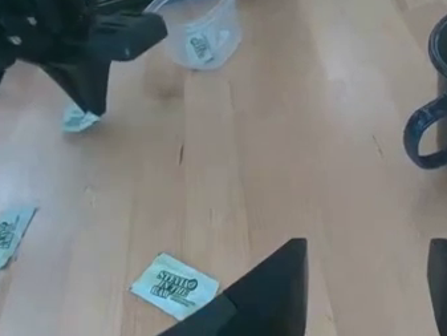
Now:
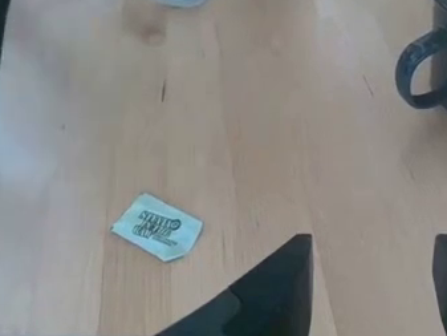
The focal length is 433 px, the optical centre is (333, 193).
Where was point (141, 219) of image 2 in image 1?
[159, 279]
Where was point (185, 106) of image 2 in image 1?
[202, 167]
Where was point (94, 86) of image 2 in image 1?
[116, 148]
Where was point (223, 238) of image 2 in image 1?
hidden
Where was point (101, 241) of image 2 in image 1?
[120, 300]
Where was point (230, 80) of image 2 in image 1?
[245, 141]
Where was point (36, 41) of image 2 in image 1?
[63, 105]
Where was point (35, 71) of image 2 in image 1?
[61, 133]
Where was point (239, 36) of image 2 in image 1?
[253, 99]
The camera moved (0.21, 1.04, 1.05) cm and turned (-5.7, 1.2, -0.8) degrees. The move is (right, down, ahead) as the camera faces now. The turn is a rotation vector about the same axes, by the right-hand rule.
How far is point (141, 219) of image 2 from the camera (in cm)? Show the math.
In image 1: (159, 279)
Lens distortion: small
With the camera's turn undone = (159, 279) rotated by (5.7, -1.2, 0.8) degrees = (150, 233)
Shift in y = 233 - 219 = 14 px
Pixels from centre = 233 - 193 = 40 px
Depth = (focal length × move down - pixels from centre × move ahead) / shift = (433 × 1.04 - 40 × 1.05) / 14 = (450.32 - 42) / 14 = 408.32 / 14 = 29.2 cm
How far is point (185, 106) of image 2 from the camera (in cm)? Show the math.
In image 1: (202, 167)
Lens distortion: small
With the camera's turn undone = (202, 167) rotated by (5.7, -1.2, 0.8) degrees = (191, 121)
Shift in y = 121 - 106 = 15 px
Pixels from centre = 121 - 193 = -72 px
Depth = (focal length × move down - pixels from centre × move ahead) / shift = (433 × 1.04 - (-72) × 1.05) / 15 = (450.32 - (-75.6)) / 15 = 525.92 / 15 = 35.1 cm
